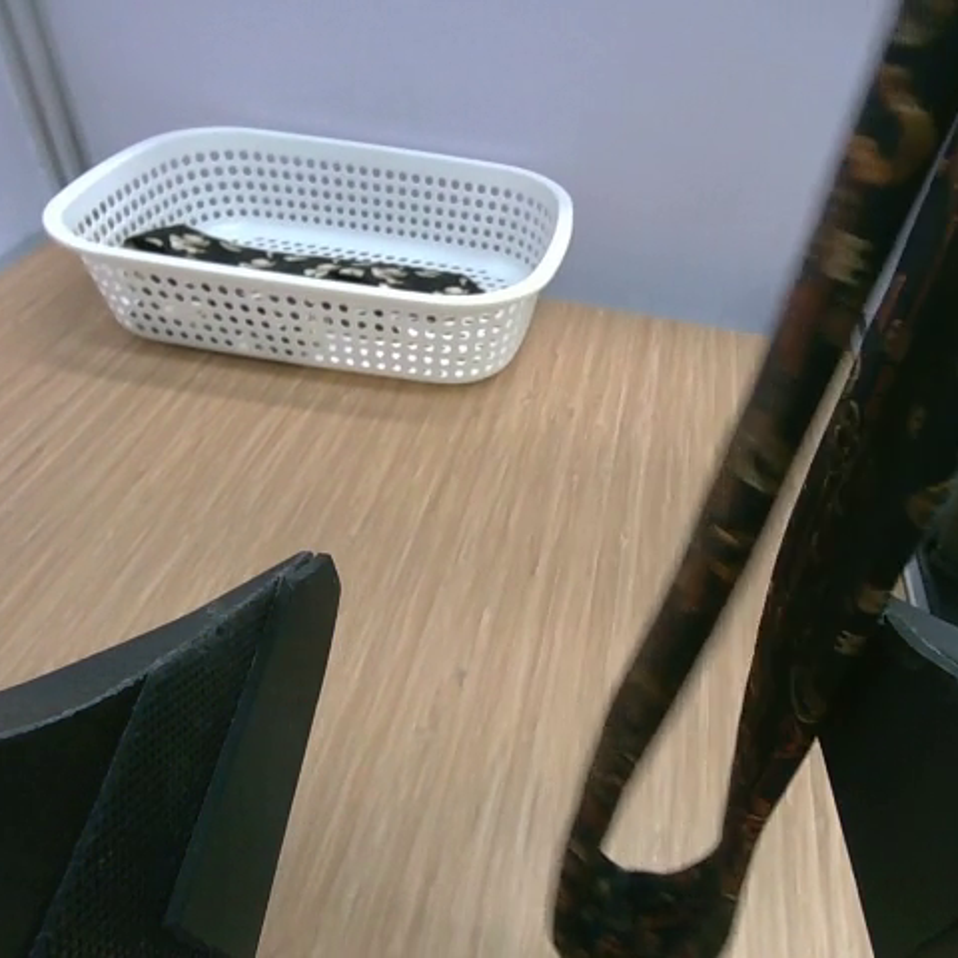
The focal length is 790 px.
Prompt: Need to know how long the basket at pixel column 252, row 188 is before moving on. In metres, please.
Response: About 0.347 metres.

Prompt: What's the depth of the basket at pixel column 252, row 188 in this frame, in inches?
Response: About 27.4 inches.

